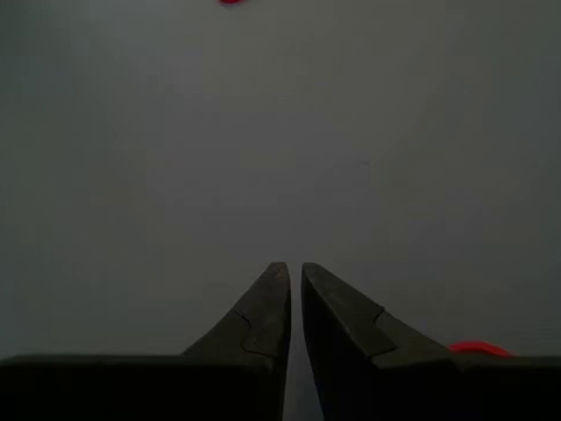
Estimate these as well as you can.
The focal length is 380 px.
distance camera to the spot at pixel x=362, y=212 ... 14 centimeters.
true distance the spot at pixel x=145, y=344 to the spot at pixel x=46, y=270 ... 6 centimeters.
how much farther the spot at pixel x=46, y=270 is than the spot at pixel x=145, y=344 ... 3 centimeters.
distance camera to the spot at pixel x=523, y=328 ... 11 centimeters.
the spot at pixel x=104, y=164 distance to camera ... 19 centimeters.
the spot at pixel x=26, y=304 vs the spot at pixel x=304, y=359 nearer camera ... The spot at pixel x=304, y=359.
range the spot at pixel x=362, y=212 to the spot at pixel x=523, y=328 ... 6 centimeters.
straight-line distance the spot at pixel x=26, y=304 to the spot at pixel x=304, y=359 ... 12 centimeters.
